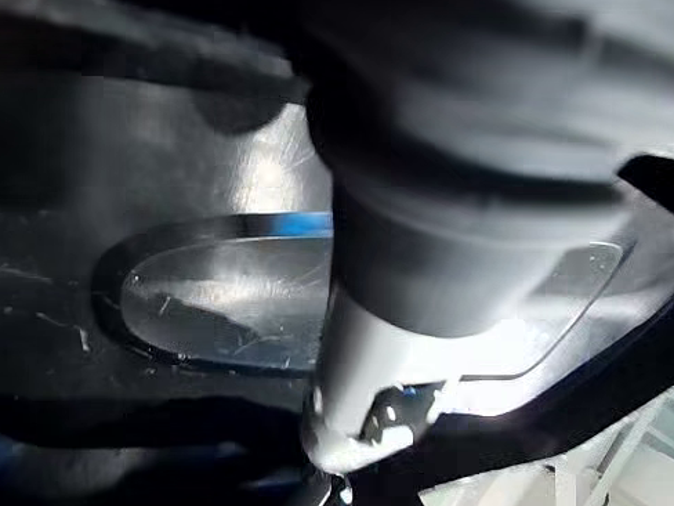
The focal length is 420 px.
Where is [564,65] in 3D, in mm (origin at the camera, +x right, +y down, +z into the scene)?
(34, -28, 65)

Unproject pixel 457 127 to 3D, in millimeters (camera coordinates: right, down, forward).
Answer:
(18, -19, 64)

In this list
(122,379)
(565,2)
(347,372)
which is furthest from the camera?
(122,379)

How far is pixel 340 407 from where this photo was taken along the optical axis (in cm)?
9.9

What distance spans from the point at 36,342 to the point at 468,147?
145mm

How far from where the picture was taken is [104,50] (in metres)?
0.092

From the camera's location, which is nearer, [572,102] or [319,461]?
[572,102]

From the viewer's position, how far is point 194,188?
0.378 feet

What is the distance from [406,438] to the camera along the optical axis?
10.1 cm

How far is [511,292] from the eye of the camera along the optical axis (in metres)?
0.075

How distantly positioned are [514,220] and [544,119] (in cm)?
1.6

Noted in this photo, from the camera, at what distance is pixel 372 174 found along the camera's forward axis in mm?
65

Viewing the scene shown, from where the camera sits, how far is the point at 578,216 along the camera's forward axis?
2.54 inches

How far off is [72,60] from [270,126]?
4.7cm

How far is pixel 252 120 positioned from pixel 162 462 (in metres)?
0.148

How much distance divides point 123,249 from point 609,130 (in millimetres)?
117

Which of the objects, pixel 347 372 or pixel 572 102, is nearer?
pixel 572 102

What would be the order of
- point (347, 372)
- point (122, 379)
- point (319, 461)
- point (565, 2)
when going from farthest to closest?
point (122, 379), point (319, 461), point (347, 372), point (565, 2)

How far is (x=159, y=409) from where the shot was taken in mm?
162

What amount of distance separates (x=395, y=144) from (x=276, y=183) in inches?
2.41

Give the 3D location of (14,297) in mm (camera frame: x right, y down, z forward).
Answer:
(-99, 14, 122)

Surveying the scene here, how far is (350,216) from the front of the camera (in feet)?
0.242
